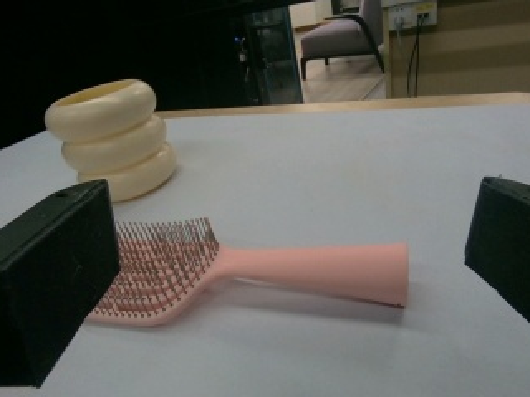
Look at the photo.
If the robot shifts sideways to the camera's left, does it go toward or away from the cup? toward
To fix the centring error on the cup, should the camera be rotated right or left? left
